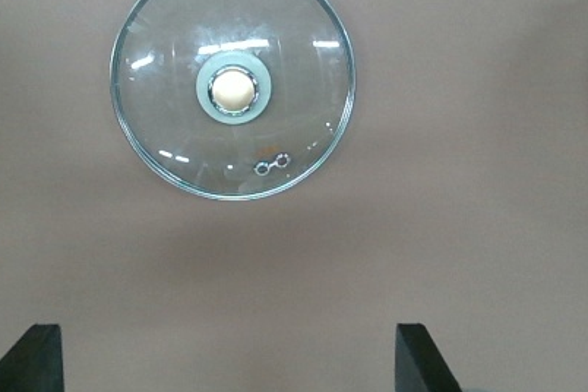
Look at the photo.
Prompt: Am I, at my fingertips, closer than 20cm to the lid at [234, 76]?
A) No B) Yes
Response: A)

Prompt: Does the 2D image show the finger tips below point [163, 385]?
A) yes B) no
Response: B)

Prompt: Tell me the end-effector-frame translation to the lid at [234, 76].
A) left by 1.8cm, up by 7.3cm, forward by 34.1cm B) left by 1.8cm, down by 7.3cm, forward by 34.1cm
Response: A)

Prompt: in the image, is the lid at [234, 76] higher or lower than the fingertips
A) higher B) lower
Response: A)

